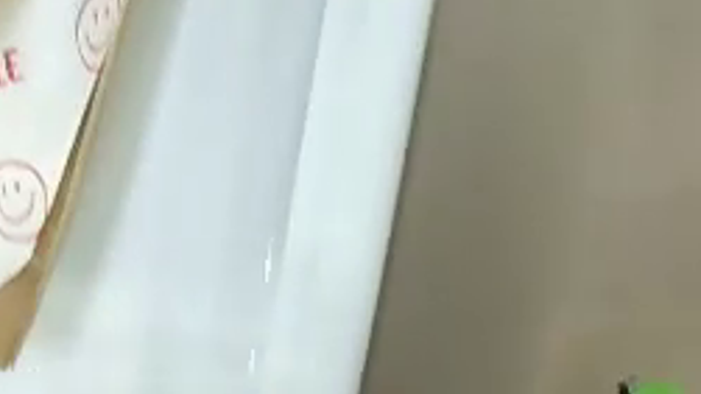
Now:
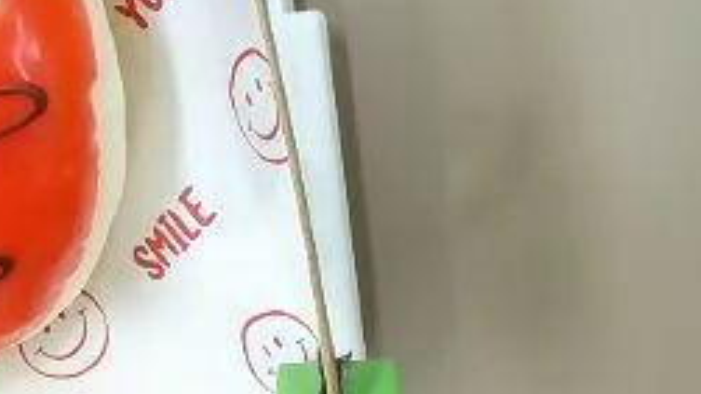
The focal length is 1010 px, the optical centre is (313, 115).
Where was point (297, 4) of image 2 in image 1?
out of view
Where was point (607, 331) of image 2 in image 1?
out of view
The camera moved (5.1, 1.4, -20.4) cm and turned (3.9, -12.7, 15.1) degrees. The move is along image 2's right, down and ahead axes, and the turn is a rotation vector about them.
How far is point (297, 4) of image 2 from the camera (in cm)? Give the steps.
Same point in image 1: out of view, so can't triangulate
Estimated depth: about 40.4 cm
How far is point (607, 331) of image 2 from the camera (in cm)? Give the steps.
Same point in image 1: out of view, so can't triangulate
Estimated depth: about 37.6 cm
